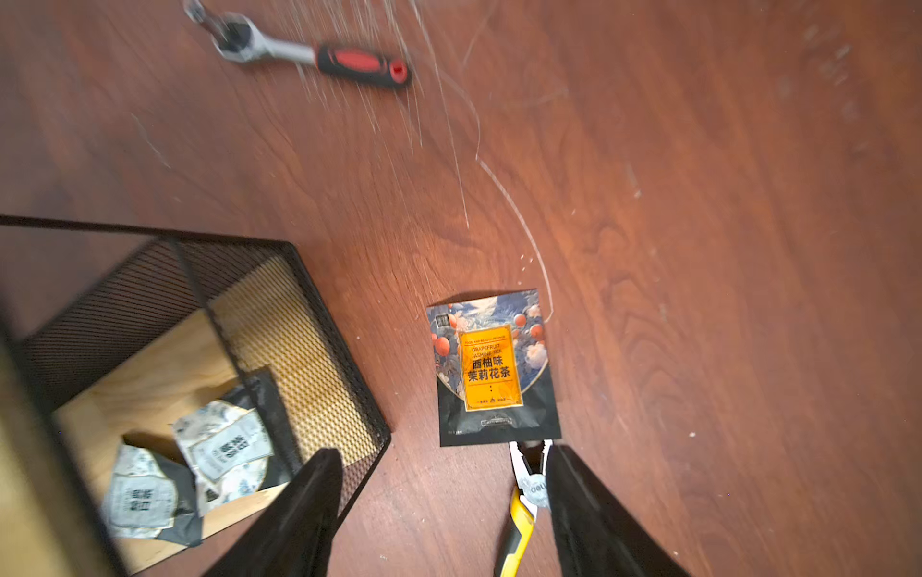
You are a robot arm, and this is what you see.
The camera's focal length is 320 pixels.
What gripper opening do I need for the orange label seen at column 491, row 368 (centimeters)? 3.6 cm
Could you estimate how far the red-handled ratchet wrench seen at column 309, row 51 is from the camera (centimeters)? 22.3 cm
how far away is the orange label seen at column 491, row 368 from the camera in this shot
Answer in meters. 0.212 m
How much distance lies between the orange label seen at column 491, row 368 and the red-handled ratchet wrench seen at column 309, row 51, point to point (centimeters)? 23.6 cm
